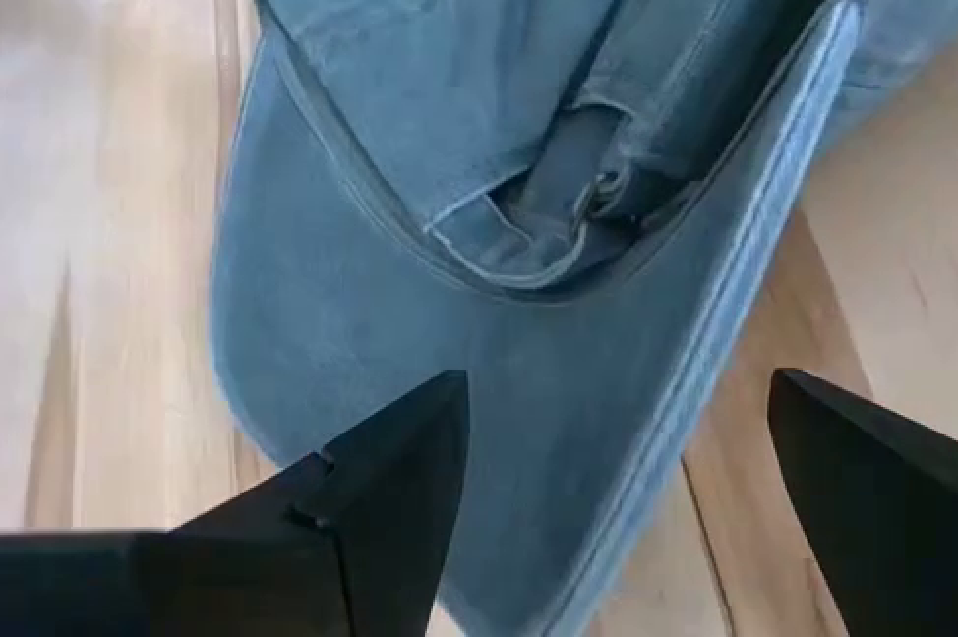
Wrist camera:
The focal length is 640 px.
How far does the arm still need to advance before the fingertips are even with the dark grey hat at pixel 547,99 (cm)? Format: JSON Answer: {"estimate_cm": 8.6}
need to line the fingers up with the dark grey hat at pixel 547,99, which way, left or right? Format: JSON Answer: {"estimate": "left"}
